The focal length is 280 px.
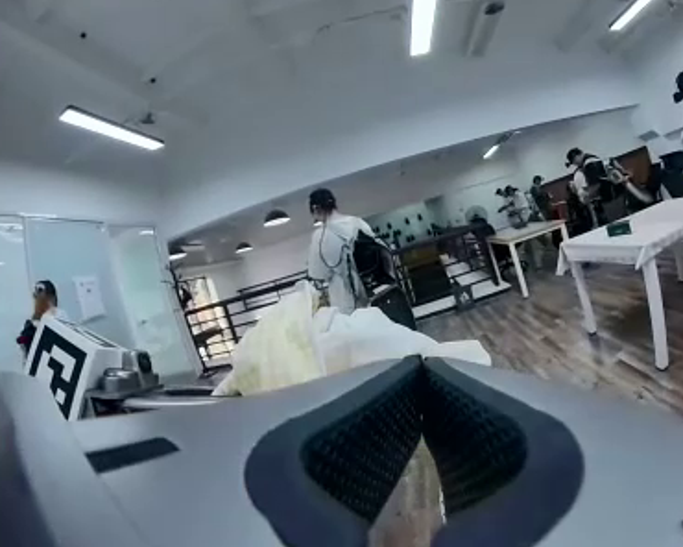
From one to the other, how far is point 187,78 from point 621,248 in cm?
519.8

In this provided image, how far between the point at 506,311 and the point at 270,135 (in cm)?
440.0

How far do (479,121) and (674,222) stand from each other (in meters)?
3.409

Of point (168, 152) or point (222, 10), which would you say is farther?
point (168, 152)

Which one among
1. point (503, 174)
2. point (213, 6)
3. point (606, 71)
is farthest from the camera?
point (503, 174)

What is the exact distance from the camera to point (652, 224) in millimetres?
1080

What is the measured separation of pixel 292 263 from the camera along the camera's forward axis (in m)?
6.082

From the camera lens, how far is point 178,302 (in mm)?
4695

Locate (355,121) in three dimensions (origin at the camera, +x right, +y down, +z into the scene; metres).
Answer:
(0.128, -2.361, 3.952)

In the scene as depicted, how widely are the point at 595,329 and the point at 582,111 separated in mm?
4051

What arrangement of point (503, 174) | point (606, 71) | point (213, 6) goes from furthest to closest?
1. point (503, 174)
2. point (606, 71)
3. point (213, 6)

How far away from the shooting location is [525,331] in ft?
7.720

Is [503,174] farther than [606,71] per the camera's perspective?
Yes

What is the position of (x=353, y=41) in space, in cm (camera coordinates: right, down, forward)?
(-1.1, -323.1, 313.4)

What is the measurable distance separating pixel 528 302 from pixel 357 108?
3.825 m

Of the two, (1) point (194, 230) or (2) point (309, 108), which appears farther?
(1) point (194, 230)

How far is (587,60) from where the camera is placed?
2.774m

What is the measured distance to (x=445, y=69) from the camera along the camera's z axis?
11.420 feet

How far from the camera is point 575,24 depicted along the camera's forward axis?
7.438 feet

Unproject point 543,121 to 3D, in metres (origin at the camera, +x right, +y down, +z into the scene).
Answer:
(3.216, -2.451, 3.256)

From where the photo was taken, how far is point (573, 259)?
159.7cm

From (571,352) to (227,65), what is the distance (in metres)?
5.201

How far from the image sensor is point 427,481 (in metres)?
1.323
